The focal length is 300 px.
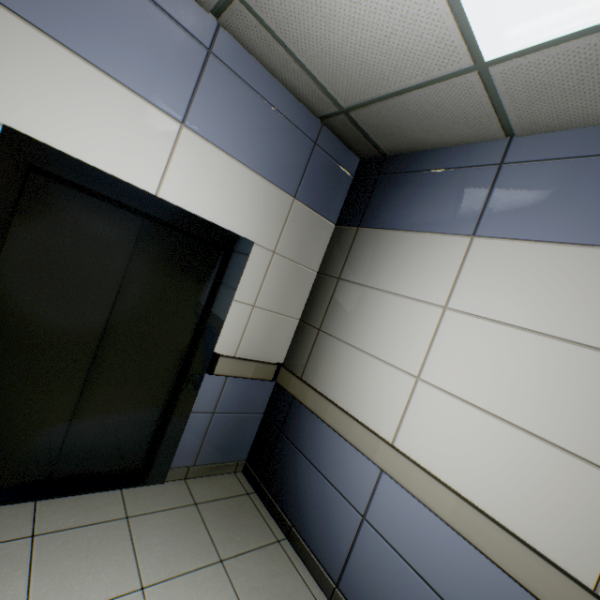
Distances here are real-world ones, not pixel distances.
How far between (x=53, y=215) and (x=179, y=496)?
2.21 meters

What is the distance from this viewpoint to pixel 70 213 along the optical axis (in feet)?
5.90

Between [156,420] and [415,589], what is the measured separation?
208 cm

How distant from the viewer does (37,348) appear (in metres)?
1.86

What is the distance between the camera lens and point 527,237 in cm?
174

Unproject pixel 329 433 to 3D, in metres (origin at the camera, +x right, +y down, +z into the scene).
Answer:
(0.23, 1.06, 2.37)

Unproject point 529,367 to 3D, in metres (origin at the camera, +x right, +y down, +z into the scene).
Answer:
(1.21, 0.35, 1.58)

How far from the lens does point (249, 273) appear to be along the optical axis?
251 cm

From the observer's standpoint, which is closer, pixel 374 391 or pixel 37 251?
pixel 37 251

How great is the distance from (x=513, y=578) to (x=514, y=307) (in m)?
1.31

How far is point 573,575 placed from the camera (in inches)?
50.8

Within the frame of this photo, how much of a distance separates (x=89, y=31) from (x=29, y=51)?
0.31 m

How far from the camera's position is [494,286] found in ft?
5.90

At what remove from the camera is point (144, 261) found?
2.11 meters

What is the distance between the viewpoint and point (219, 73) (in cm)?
200

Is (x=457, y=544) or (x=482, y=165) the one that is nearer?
(x=457, y=544)

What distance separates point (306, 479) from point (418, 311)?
63.2 inches

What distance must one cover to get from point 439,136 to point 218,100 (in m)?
1.58

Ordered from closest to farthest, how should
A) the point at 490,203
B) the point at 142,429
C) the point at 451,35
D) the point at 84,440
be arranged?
the point at 451,35
the point at 490,203
the point at 84,440
the point at 142,429

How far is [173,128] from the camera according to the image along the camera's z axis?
75.7 inches

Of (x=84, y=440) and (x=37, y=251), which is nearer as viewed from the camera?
(x=37, y=251)

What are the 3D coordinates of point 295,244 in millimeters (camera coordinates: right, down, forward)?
(-38, -506, 2723)

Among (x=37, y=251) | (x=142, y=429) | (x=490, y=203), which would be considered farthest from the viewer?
(x=142, y=429)
